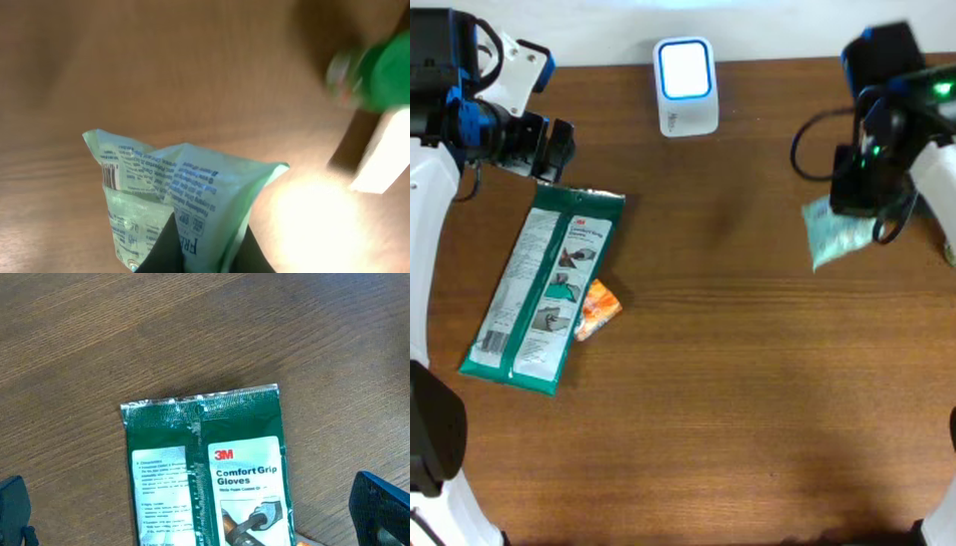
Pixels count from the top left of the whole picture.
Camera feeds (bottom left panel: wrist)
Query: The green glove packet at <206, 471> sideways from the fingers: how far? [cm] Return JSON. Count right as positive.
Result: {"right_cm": 1.3}
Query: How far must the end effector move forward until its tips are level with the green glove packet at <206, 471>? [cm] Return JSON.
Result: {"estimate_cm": 14.5}
